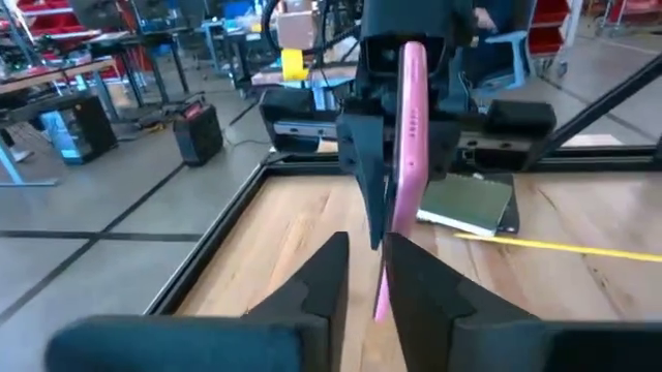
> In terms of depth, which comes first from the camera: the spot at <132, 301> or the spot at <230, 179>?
the spot at <132, 301>
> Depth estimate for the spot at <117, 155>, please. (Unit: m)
around 3.06 m
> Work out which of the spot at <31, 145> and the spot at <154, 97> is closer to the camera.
the spot at <31, 145>
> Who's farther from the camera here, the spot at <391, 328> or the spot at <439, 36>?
the spot at <391, 328>
